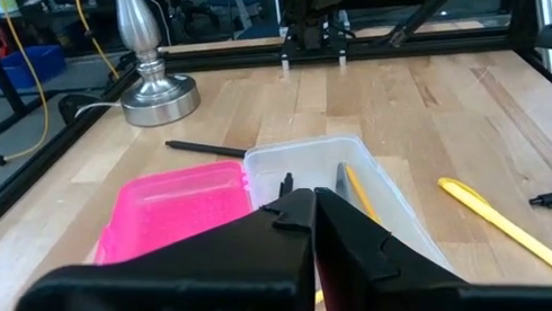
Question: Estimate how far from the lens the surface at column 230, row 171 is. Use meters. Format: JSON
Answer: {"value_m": 0.417}

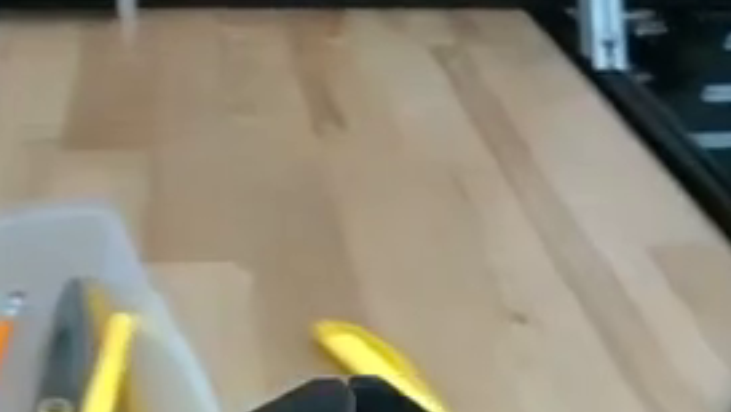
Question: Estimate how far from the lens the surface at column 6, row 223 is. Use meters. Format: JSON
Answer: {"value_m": 0.335}

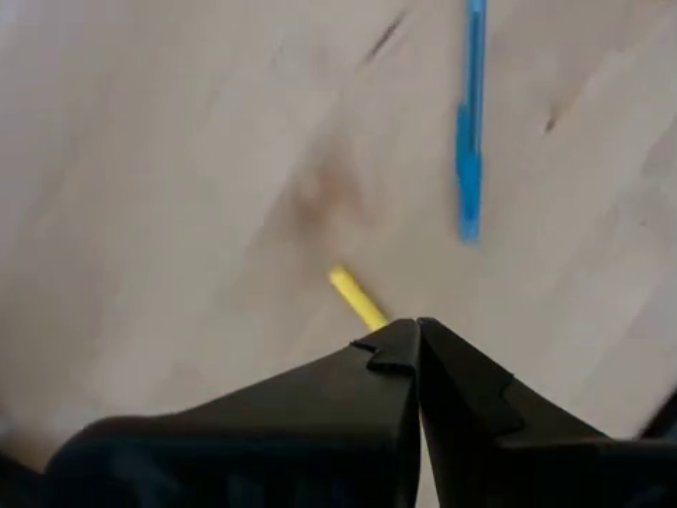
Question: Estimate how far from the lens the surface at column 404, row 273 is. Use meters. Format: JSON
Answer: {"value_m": 0.230}

